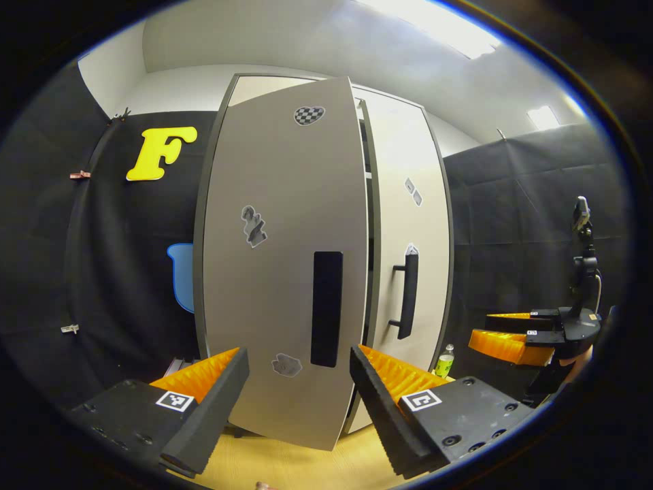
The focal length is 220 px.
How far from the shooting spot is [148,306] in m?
0.651

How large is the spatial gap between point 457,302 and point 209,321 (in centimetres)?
121.0

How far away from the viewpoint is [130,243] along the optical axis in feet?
2.062

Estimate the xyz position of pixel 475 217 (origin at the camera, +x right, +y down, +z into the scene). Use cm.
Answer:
(85.8, -17.8, 101.8)

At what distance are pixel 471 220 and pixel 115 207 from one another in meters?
1.786

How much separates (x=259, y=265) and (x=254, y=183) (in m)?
0.141

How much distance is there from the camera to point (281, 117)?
30.1cm

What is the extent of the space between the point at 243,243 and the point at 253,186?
100 mm

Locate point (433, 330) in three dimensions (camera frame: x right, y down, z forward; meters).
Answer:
(0.244, 0.210, 0.407)

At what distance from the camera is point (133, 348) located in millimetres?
564

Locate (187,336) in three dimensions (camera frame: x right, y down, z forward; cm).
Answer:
(-59.1, 45.7, 72.3)

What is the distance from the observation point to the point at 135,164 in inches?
24.84

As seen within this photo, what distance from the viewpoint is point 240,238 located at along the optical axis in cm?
30.9

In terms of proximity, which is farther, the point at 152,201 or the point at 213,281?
the point at 152,201

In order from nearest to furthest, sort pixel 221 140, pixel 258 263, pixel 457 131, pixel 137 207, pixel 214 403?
pixel 214 403
pixel 258 263
pixel 221 140
pixel 137 207
pixel 457 131

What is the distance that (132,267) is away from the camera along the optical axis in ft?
2.053

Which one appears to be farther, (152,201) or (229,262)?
(152,201)

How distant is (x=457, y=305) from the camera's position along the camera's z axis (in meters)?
1.029

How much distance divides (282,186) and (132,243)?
0.813 meters

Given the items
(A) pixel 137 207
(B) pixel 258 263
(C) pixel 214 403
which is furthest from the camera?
(A) pixel 137 207

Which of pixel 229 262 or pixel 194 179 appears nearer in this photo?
pixel 229 262

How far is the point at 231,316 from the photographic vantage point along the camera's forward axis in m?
0.306

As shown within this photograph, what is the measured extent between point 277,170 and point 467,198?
120.2 centimetres
